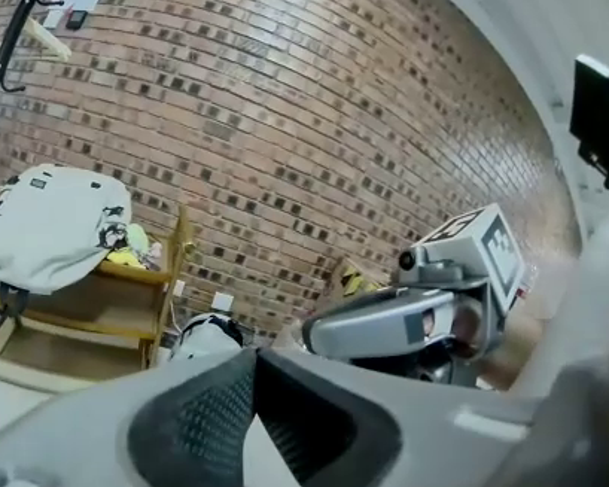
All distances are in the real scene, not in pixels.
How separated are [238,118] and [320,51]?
0.456m

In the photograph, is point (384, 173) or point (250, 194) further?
point (384, 173)

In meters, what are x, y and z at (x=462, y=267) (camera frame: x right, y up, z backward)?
(0.118, -0.017, -0.155)

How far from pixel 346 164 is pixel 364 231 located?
332 millimetres

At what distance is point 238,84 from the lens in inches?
28.89

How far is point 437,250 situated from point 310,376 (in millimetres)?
158

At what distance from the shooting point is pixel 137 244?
50.8cm

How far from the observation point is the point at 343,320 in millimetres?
137

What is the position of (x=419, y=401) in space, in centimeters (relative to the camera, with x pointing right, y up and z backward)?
(3.3, -4.2, -5.2)

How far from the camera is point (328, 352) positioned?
0.136 meters

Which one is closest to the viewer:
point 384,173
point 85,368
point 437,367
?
point 437,367

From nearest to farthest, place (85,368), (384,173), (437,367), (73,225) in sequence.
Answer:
1. (437,367)
2. (73,225)
3. (85,368)
4. (384,173)

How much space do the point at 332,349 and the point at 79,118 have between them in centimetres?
116.8

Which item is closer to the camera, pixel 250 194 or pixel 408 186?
pixel 250 194

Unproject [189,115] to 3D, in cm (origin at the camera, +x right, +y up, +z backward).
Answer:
(-42.3, 50.3, -71.6)

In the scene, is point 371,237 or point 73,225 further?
point 371,237

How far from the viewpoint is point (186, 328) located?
82.4 cm

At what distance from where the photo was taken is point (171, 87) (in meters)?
0.657

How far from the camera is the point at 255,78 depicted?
744 mm

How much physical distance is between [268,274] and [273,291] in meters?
0.093

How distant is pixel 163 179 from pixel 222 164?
0.253 m

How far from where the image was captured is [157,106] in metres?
0.663

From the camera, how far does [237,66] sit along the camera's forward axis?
70.7cm
